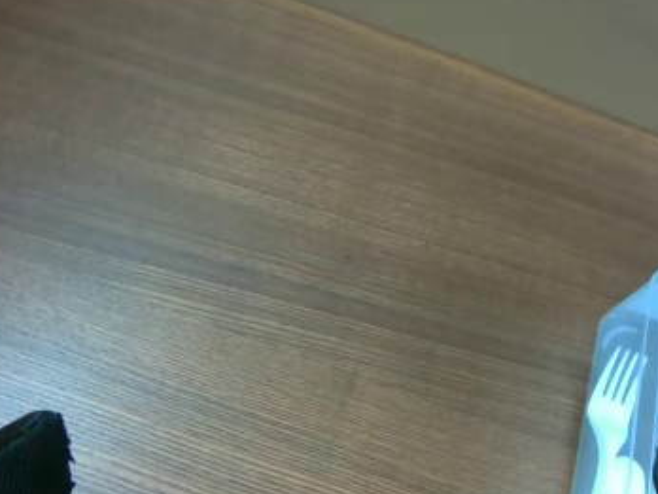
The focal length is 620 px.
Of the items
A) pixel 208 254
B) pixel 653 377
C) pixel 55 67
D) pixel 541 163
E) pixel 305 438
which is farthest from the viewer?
pixel 541 163

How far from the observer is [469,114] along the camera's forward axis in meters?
0.475

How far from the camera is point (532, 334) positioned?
0.398 metres

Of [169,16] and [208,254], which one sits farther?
[169,16]

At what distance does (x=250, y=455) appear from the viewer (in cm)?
33.9

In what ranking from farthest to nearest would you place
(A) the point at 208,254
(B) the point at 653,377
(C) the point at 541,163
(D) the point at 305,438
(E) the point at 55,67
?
(C) the point at 541,163, (E) the point at 55,67, (A) the point at 208,254, (D) the point at 305,438, (B) the point at 653,377

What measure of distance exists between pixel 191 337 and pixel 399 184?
6.97 inches

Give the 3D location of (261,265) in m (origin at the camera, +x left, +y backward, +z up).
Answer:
(0.041, -0.391, -0.012)

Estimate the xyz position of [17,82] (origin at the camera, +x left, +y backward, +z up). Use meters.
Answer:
(0.211, -0.425, 0.112)

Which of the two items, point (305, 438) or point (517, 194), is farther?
point (517, 194)

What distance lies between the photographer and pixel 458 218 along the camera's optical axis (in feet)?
1.411

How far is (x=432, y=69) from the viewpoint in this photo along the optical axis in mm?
491

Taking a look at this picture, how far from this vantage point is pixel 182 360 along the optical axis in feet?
1.171

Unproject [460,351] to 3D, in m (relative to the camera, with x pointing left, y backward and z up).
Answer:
(-0.083, -0.385, -0.065)

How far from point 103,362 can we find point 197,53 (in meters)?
0.237

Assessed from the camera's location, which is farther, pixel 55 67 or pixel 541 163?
pixel 541 163

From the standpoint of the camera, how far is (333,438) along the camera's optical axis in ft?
1.146

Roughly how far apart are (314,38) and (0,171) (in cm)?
24.5

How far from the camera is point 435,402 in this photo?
0.368 metres

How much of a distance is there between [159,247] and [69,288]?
56 millimetres

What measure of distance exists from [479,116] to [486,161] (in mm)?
43

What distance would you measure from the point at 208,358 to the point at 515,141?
28.3 centimetres

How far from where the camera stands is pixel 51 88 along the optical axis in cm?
42.7
